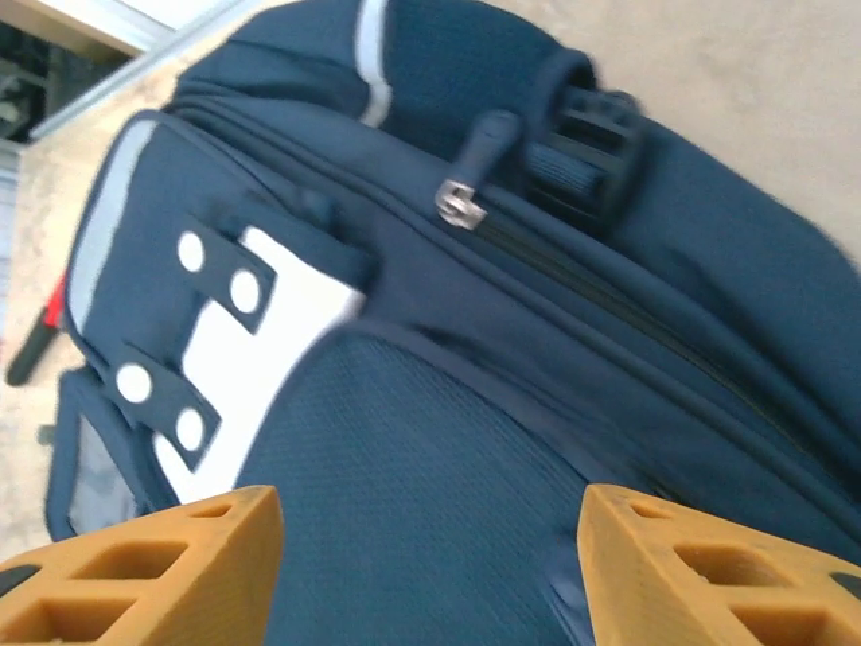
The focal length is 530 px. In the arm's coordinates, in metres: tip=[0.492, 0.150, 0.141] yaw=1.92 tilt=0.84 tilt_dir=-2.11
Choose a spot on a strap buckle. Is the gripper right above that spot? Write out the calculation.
Strap buckle: pixel (584, 167)
Where the gripper would land: (518, 486)
Offset right in the image ≈ 0.010 m
Offset up in the image ≈ 0.084 m
Image right, in the arm's axes = (cos(yaw), sin(yaw)) = (cos(1.92), sin(1.92)) = (-0.342, 0.940)
Image up, in the arm's axes = (-sin(yaw), cos(yaw)) = (-0.940, -0.342)
Move = offset right × image right + offset up × image up = 0.010 × (-0.342, 0.940) + 0.084 × (-0.940, -0.342) = (-0.082, -0.019) m
Target = tip + move = (0.492, 0.150) + (-0.082, -0.019) = (0.410, 0.131) m
Length of the move = √((-0.082)² + (-0.019)²) = 0.084 m
Lined up (within 0.02 m)? 0.084 ≥ 0.02, so no
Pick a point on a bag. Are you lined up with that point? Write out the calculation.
Bag: pixel (401, 276)
Where the gripper would land: (518, 486)
Offset right in the image ≈ -0.041 m
Offset up in the image ≈ 0.056 m
Image right, in the arm's axes = (cos(yaw), sin(yaw)) = (cos(1.92), sin(1.92)) = (-0.342, 0.940)
Image up, in the arm's axes = (-sin(yaw), cos(yaw)) = (-0.940, -0.342)
Move = offset right × image right + offset up × image up = -0.041 × (-0.342, 0.940) + 0.056 × (-0.940, -0.342) = (-0.039, -0.058) m
Target = tip + move = (0.492, 0.150) + (-0.039, -0.058) = (0.453, 0.092) m
Length of the move = √((-0.039)² + (-0.058)²) = 0.070 m
Lined up (within 0.02 m)? 0.070 ≥ 0.02, so no
